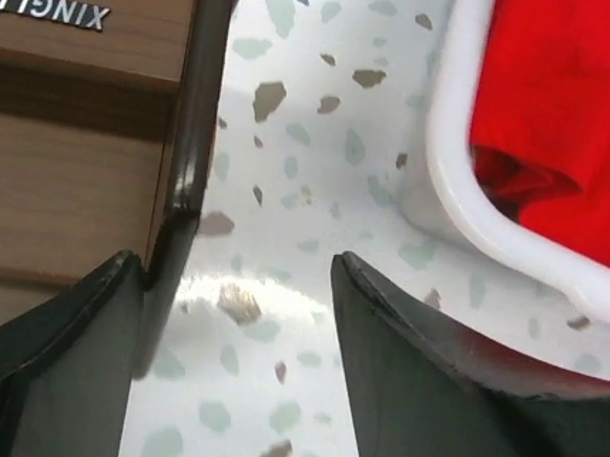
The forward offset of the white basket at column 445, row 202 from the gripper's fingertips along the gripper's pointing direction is 3.0 centimetres.
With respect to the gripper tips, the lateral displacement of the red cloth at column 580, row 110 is 11.8 centimetres to the right.
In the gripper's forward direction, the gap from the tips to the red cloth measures 6.4 centimetres.
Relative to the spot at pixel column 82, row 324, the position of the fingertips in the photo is higher.
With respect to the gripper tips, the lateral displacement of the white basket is 6.5 centimetres to the right.
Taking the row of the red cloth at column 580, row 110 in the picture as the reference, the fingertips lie below it.
